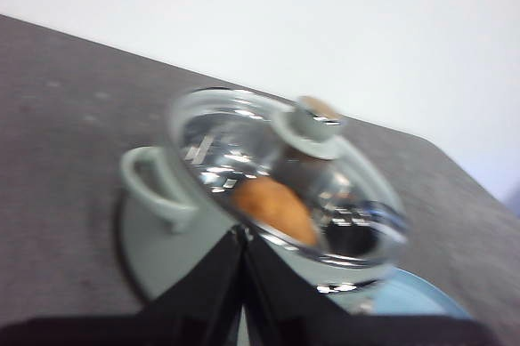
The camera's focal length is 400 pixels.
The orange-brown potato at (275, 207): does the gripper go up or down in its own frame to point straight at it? down
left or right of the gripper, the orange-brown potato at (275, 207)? right
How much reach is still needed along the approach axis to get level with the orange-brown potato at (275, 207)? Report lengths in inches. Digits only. 8
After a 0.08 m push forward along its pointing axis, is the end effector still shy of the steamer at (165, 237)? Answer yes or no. Yes.
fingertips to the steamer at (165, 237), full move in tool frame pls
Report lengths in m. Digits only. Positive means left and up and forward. (0.06, -0.09, 0.14)
